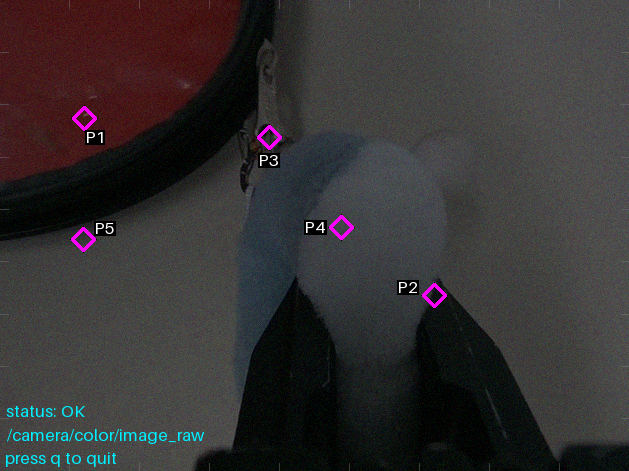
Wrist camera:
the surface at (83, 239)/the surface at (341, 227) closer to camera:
The surface at (341, 227).
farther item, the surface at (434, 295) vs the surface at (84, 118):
The surface at (84, 118).
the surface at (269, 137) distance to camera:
144 millimeters.
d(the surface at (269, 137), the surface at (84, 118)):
63 millimeters.
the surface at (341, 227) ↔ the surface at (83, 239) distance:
112 millimeters.
